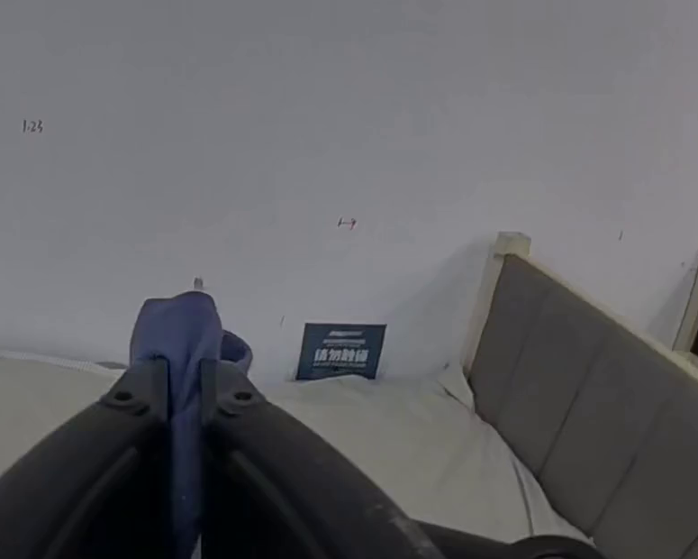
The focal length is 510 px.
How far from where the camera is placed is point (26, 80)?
711mm

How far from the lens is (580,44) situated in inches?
39.48

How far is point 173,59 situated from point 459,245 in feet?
2.233

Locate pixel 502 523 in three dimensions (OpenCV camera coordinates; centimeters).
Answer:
(24.5, 36.7, 72.2)

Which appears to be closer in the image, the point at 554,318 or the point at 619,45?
the point at 554,318

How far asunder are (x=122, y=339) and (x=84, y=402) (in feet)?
0.573

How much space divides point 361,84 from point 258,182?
26.2 cm

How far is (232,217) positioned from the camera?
0.917m

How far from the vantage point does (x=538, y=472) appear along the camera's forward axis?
2.660ft

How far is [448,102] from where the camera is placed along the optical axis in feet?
3.133

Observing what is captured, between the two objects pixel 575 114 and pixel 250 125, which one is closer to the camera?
pixel 250 125

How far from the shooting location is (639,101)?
1.107 metres

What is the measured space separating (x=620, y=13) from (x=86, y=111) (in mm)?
1182

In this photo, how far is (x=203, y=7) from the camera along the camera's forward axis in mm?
757

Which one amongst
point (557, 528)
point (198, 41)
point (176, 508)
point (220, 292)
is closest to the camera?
point (176, 508)

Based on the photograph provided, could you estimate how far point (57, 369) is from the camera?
2.834ft

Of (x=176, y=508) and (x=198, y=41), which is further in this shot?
(x=198, y=41)

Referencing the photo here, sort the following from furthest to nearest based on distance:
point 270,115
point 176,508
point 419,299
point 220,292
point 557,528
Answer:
point 419,299
point 220,292
point 270,115
point 557,528
point 176,508

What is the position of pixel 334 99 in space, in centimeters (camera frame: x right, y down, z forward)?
(-1.8, -32.0, 88.8)

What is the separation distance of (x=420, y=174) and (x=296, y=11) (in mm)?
390

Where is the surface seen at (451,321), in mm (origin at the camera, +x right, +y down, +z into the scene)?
(228, 97, 1144)

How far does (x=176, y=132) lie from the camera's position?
0.827m

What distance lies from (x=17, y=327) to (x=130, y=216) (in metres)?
0.341
